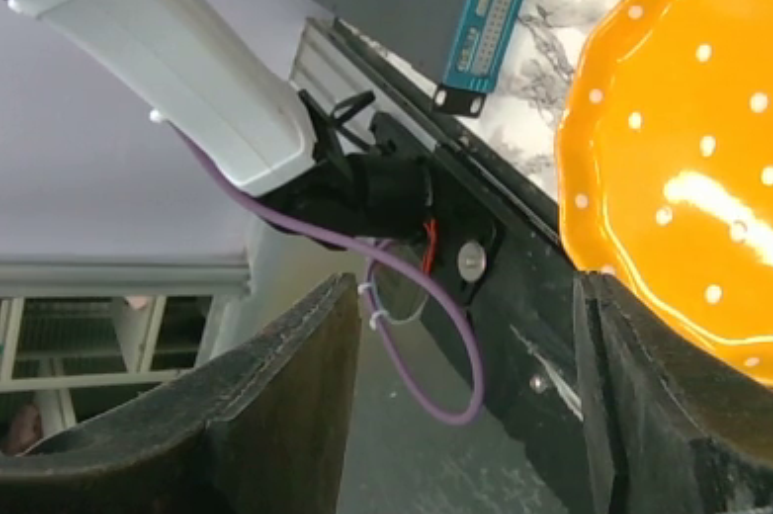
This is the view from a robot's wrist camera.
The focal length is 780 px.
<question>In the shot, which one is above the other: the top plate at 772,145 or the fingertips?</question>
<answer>the top plate at 772,145</answer>
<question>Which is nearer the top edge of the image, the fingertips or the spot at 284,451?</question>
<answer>the fingertips</answer>
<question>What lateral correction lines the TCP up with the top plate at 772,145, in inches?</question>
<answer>right by 4.7 inches</answer>
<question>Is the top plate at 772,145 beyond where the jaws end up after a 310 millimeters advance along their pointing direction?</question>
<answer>no</answer>
